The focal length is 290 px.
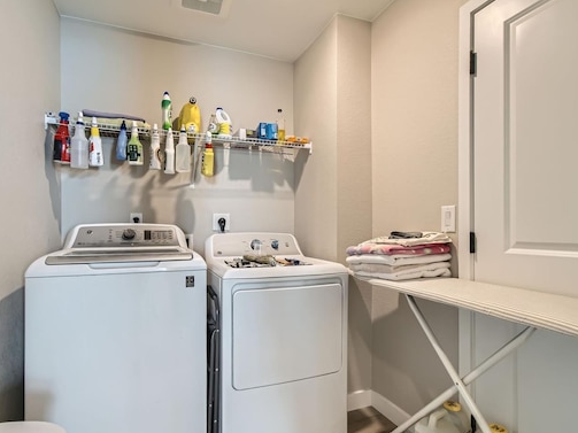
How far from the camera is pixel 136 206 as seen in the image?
6.27 ft

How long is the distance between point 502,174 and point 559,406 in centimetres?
86

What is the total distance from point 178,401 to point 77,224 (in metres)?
1.25

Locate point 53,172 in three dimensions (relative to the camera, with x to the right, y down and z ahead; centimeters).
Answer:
(-137, -25, 166)

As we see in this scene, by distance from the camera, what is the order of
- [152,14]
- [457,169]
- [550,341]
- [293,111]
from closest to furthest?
1. [550,341]
2. [457,169]
3. [152,14]
4. [293,111]

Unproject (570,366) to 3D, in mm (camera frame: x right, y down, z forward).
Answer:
(960, 517, 1028)

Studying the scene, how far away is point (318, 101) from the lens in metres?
2.07

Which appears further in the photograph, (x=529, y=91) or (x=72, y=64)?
(x=72, y=64)

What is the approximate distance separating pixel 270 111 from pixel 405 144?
111cm

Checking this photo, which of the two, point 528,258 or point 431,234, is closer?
point 528,258

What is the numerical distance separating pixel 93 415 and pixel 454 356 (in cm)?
158

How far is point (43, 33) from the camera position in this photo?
1533 mm

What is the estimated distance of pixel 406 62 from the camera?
1.71m

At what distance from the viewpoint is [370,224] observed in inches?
75.7

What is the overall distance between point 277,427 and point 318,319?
553mm

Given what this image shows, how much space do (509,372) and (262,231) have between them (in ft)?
5.27

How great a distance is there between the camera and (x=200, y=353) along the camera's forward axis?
4.30 ft

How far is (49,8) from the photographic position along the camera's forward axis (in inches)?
64.6

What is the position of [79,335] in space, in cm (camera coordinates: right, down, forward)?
(-84, 48, 113)

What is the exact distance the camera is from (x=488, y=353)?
4.10 feet

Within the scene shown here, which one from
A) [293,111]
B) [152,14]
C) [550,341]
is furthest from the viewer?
[293,111]

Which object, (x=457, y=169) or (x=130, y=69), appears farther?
(x=130, y=69)

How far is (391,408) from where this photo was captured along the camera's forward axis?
172cm
